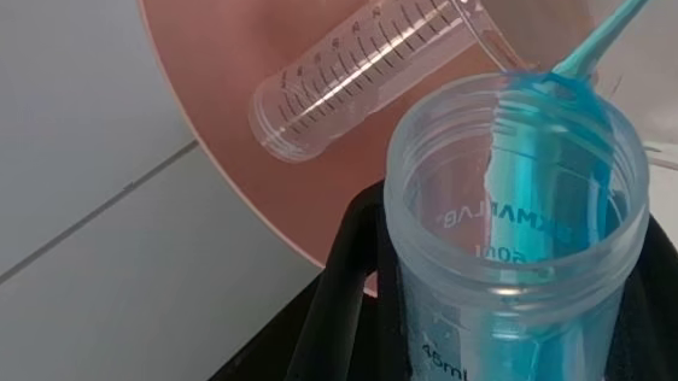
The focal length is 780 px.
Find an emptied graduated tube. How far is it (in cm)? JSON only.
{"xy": [401, 36], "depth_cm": 22.8}
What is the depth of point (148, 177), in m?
0.425
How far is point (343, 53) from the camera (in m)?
0.240
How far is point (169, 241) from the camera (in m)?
0.487
